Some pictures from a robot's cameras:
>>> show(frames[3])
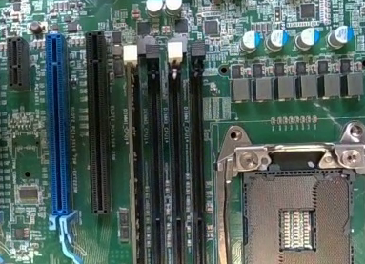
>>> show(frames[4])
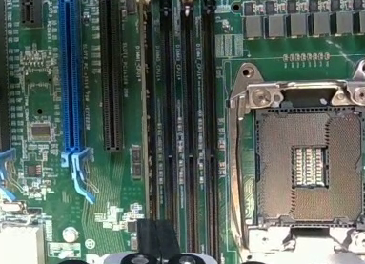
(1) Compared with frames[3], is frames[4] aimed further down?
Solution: Yes.
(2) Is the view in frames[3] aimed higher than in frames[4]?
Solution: Yes.
